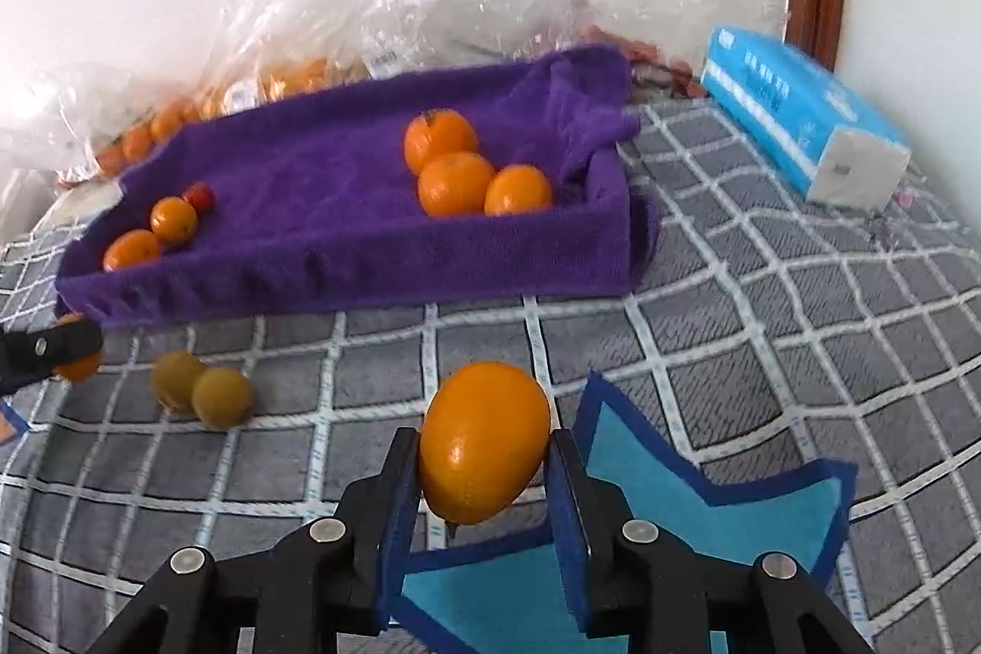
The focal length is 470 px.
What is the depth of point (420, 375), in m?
0.177
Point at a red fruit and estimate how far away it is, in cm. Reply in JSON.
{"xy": [198, 195], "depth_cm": 26.6}
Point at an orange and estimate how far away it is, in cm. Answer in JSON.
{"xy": [485, 432], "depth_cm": 10.5}
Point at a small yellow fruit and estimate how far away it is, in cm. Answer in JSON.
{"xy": [223, 394], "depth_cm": 16.2}
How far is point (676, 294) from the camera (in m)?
0.185
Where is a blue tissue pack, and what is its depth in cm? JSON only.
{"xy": [827, 140], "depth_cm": 19.1}
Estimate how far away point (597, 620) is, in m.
0.064
